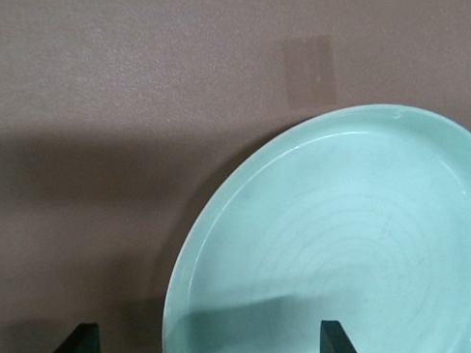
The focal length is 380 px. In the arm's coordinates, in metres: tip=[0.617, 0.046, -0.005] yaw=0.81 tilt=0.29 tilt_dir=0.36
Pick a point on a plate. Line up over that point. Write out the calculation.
Plate: at (346, 262)
Where the gripper would land: (209, 329)
Gap right in the picture ≈ 0.068 m
Gap up in the picture ≈ 0.023 m
Picture right, in the arm's axes = (cos(yaw), sin(yaw)) = (cos(0.81), sin(0.81)) = (0.689, 0.724)
Picture up, in the arm's axes = (-sin(yaw), cos(yaw)) = (-0.724, 0.689)
Move = gap right × picture right + gap up × picture up = 0.068 × (0.689, 0.724) + 0.023 × (-0.724, 0.689) = (0.030, 0.065) m
New position = tip + move = (0.617, 0.046) + (0.030, 0.065) = (0.647, 0.111) m
Distance to move = √(0.030² + 0.065²) = 0.072 m
Lined up before moving (within 0.02 m)? 0.072 ≥ 0.02, so no
